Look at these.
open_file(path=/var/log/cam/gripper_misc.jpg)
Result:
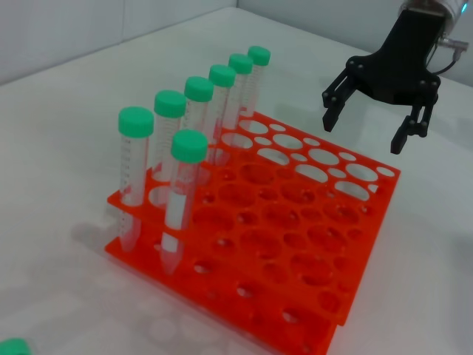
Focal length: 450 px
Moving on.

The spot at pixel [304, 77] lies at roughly 698 millimetres from the camera.
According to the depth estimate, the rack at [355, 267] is 306 millimetres from the camera.
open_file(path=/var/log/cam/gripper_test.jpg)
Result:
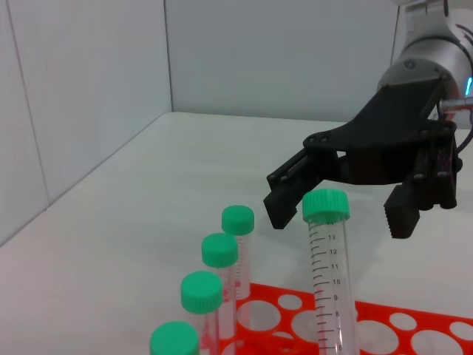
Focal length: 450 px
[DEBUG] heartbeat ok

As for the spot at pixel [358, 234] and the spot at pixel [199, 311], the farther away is the spot at pixel [358, 234].
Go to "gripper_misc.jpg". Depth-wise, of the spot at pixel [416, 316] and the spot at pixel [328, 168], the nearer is the spot at pixel [416, 316].
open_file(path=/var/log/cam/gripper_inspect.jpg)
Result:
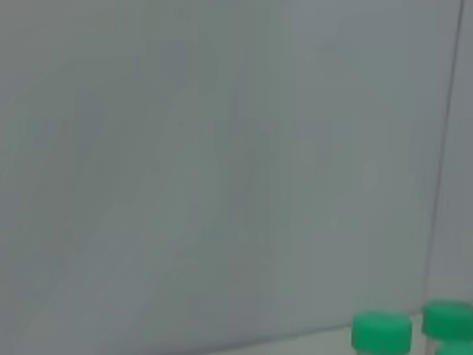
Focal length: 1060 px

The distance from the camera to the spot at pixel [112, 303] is 618 millimetres.
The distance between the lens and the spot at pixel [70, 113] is 576 millimetres.
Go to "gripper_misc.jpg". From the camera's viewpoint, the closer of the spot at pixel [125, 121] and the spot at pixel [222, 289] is the spot at pixel [125, 121].
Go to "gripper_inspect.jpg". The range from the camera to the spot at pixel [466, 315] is 396 millimetres.
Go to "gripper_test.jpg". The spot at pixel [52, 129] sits 504 millimetres from the camera.
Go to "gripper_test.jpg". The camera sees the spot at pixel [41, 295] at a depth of 384 millimetres.
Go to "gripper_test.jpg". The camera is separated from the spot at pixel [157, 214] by 502 millimetres.
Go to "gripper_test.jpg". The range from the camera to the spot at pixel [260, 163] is 625 millimetres.
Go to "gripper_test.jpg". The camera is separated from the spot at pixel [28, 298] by 382 millimetres.
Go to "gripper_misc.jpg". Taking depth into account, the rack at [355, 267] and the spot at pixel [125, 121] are 178 millimetres apart.
